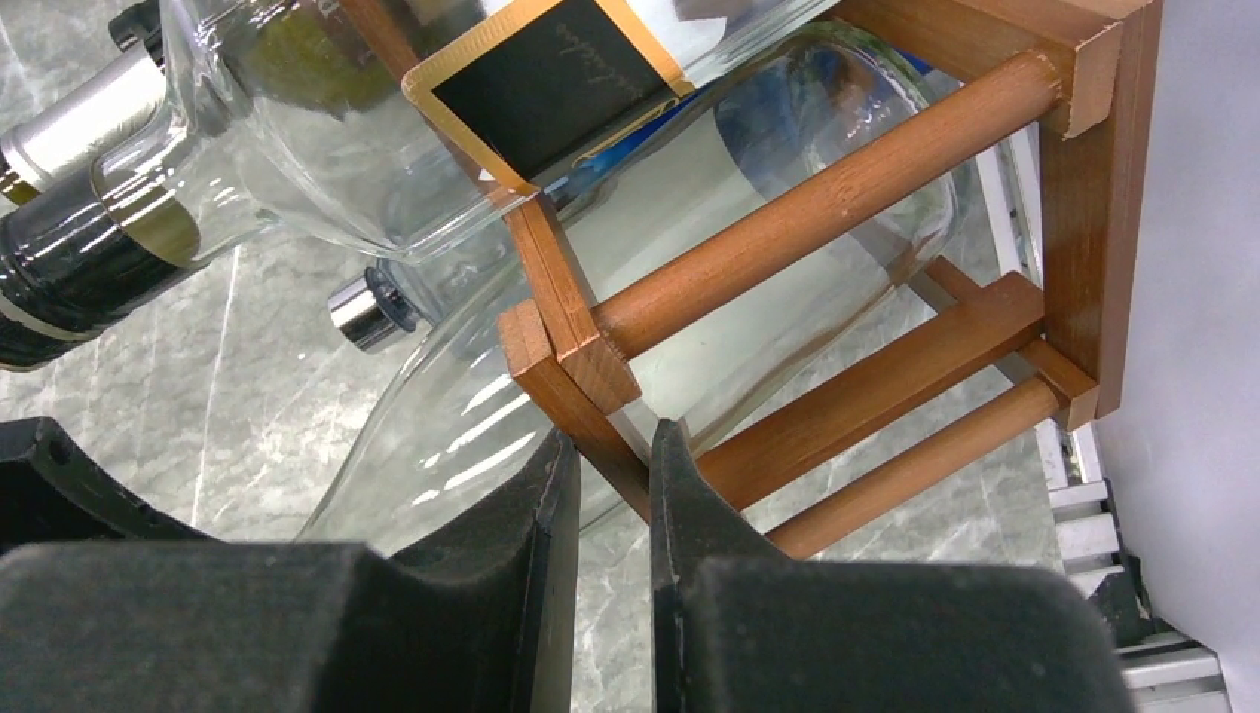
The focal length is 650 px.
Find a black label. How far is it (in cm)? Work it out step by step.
Location: (562, 85)
Edge pixels: (484, 141), (627, 40)
Size in pixels = √((627 - 484)² + (141 - 40)²) = 175 px
True size ≈ 3.5 cm
Distance = focal length × true size / size in pixels = 650 × 3.5 / 175 = 13.0 cm
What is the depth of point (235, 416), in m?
0.368
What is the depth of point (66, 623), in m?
0.032
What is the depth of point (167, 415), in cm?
37.0
